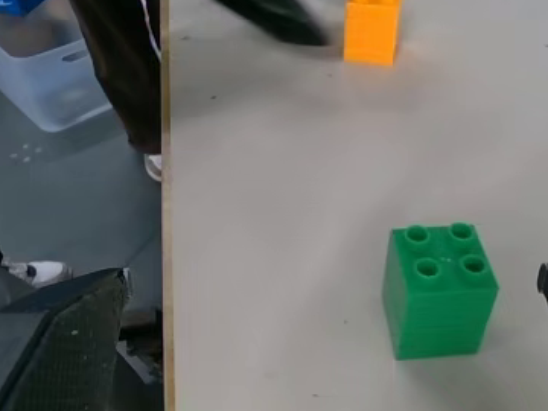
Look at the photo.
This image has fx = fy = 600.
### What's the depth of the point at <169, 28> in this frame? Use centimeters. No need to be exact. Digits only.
41

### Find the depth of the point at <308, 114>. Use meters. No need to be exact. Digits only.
0.33

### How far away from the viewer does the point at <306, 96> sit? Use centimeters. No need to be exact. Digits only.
35

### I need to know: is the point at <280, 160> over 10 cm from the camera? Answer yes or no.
Yes.

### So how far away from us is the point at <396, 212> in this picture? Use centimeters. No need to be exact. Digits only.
28

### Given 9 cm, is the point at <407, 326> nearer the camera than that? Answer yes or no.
No.

